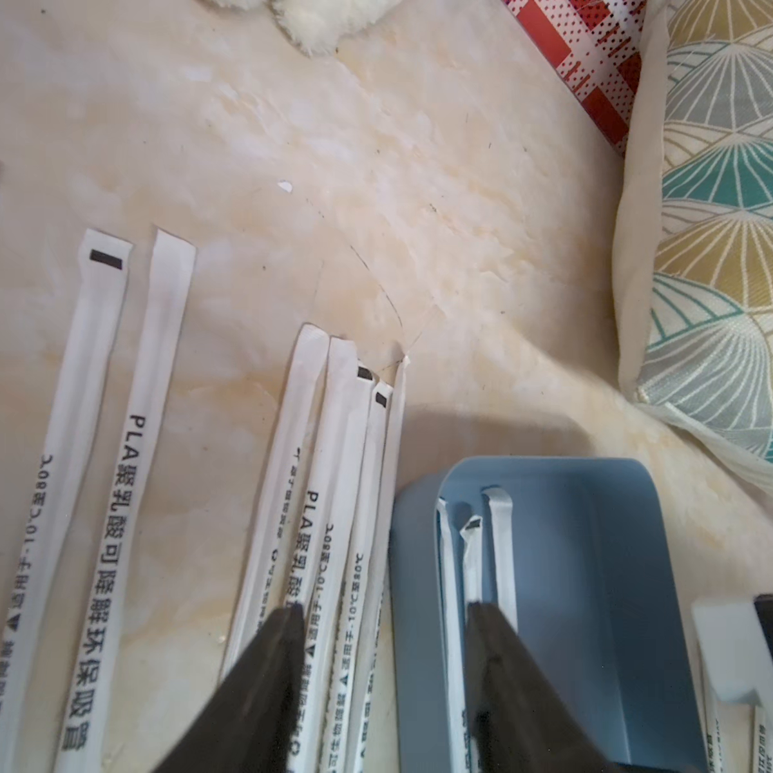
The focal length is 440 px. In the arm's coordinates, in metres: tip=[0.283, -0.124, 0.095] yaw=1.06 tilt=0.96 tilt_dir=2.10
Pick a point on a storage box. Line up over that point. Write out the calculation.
Storage box: pixel (601, 632)
Where the gripper would land: (248, 590)
Gap right in the picture ≈ 0.224 m
Gap up in the picture ≈ -0.035 m
Picture right, in the arm's axes = (cos(yaw), sin(yaw)) = (cos(1.06), sin(1.06)) = (0.489, 0.872)
Picture up, in the arm's axes = (-sin(yaw), cos(yaw)) = (-0.872, 0.489)
Move = gap right · picture right + gap up · picture up = 0.224 · (0.489, 0.872) + (-0.035) · (-0.872, 0.489) = (0.140, 0.178) m
Goal = tip + move = (0.283, -0.124) + (0.140, 0.178) = (0.423, 0.054) m
Length of the move = √(0.140² + 0.178²) = 0.226 m
Lined up to begin with (within 0.02 m)? 0.226 ≥ 0.02, so no
